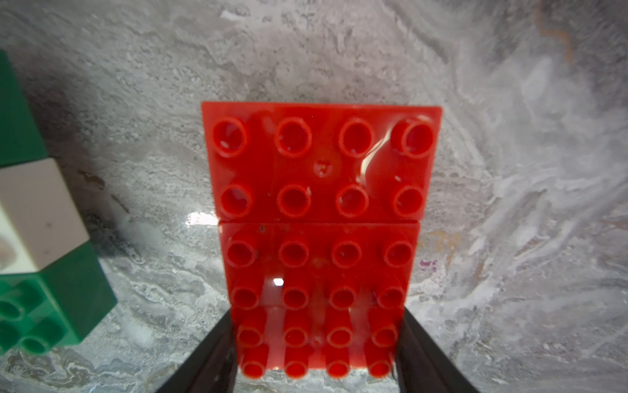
**How far does the small green brick near 55,302 sit to either side of the jaws?**
3.6 inches to the left.

**For the small green brick near 55,302, give the up-or-down offset from the gripper's boresight in the wrist image.**
0.8 inches up.

